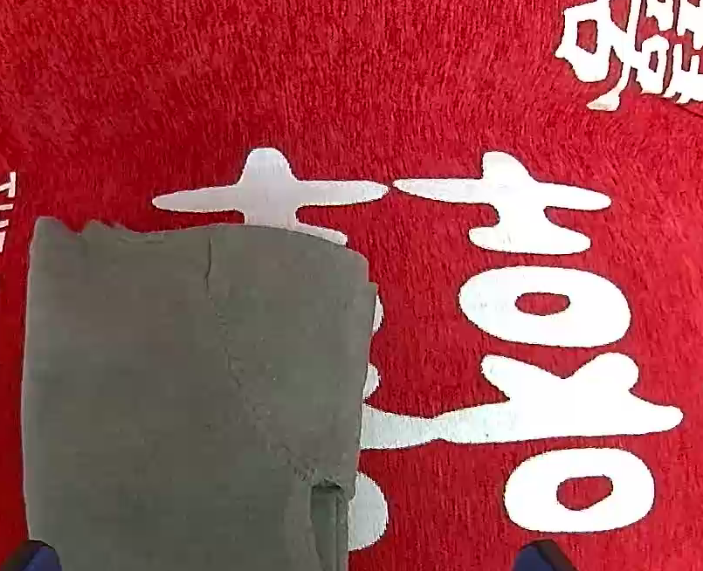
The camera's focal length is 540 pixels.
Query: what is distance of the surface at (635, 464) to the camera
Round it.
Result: Around 34 cm
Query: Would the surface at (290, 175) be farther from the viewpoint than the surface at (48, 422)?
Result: Yes
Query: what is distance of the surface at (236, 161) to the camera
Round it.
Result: Around 43 cm
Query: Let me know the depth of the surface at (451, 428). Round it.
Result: Around 35 cm
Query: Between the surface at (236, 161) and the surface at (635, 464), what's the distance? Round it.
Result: Around 39 cm
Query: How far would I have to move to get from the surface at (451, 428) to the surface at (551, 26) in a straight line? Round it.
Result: Around 31 cm
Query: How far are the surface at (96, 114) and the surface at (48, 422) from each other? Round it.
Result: Around 25 cm
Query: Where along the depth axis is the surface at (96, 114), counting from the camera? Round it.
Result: Around 39 cm
